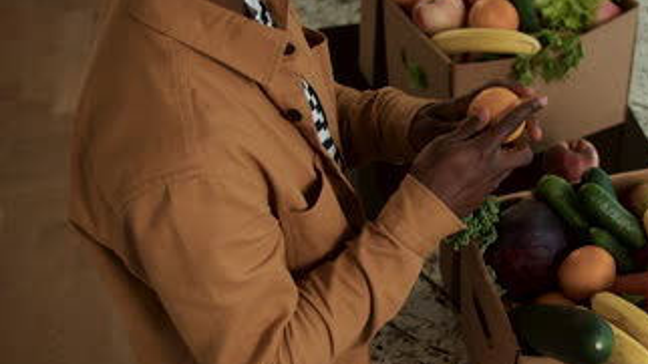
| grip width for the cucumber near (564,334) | 0.06 m |
